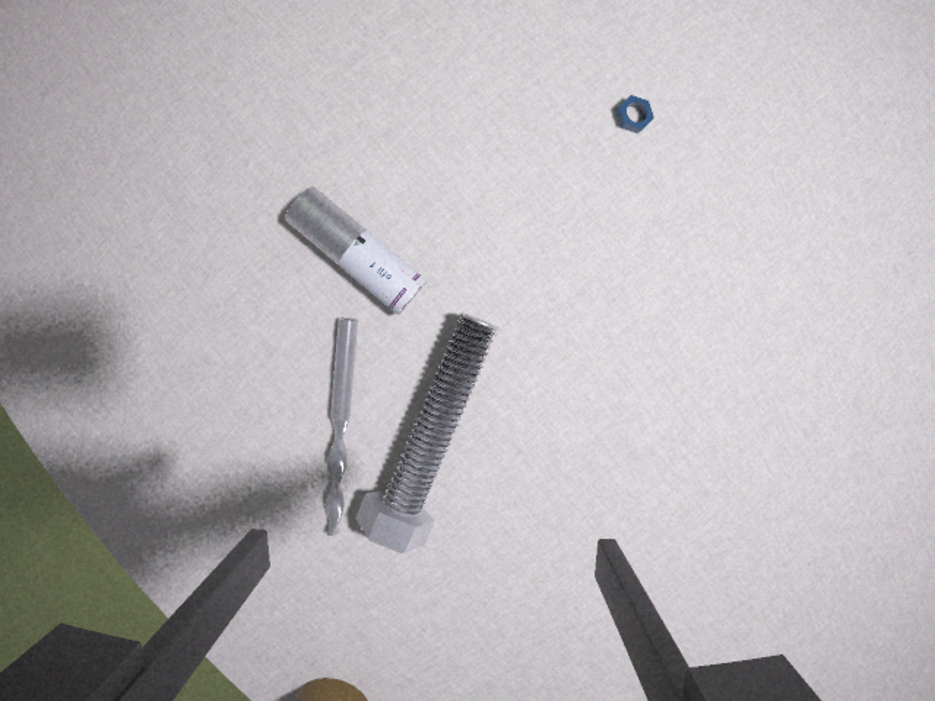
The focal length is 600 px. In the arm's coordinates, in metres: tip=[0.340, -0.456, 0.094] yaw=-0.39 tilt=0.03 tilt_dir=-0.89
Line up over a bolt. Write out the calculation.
Bolt: pixel (427, 444)
Going straight down, the gripper lands at: (443, 411)
Gap right in the image ≈ -0.007 m
Gap up in the image ≈ -0.016 m
Image right, in the arm's axes = (cos(yaw), sin(yaw)) = (cos(-0.39), sin(-0.39)) = (0.925, -0.380)
Image up, in the arm's axes = (-sin(yaw), cos(yaw)) = (0.380, 0.925)
Move = gap right × image right + gap up × image up = -0.007 × (0.925, -0.380) + (-0.016) × (0.380, 0.925) = (-0.013, -0.012) m
Target = tip + move = (0.340, -0.456) + (-0.013, -0.012) = (0.327, -0.468) m
Length of the move = √((-0.013)² + (-0.012)²) = 0.018 m
Lined up before the move (within 0.02 m)? 0.018 < 0.02, so yes
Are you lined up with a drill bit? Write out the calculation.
Drill bit: pixel (341, 415)
Going straight down, the gripper lands at: (443, 411)
Gap right in the image ≈ -0.049 m
Gap up in the image ≈ -0.005 m
Image right, in the arm's axes = (cos(yaw), sin(yaw)) = (cos(-0.39), sin(-0.39)) = (0.925, -0.380)
Image up, in the arm's axes = (-sin(yaw), cos(yaw)) = (0.380, 0.925)
Move = gap right × image right + gap up × image up = -0.049 × (0.925, -0.380) + (-0.005) × (0.380, 0.925) = (-0.047, 0.014) m
Target = tip + move = (0.340, -0.456) + (-0.047, 0.014) = (0.293, -0.442) m
Length of the move = √((-0.047)² + 0.014²) = 0.049 m
Lined up (within 0.02 m)? 0.049 ≥ 0.02, so no
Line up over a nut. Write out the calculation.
Nut: pixel (642, 107)
Going straight down, the gripper lands at: (443, 411)
Gap right in the image ≈ 0.097 m
Gap up in the image ≈ 0.147 m
Image right, in the arm's axes = (cos(yaw), sin(yaw)) = (cos(-0.39), sin(-0.39)) = (0.925, -0.380)
Image up, in the arm's axes = (-sin(yaw), cos(yaw)) = (0.380, 0.925)
Move = gap right × image right + gap up × image up = 0.097 × (0.925, -0.380) + 0.147 × (0.380, 0.925) = (0.146, 0.099) m
Target = tip + move = (0.340, -0.456) + (0.146, 0.099) = (0.486, -0.357) m
Length of the move = √(0.146² + 0.099²) = 0.176 m
Lined up before the move (within 0.02 m)? 0.176 ≥ 0.02, so no
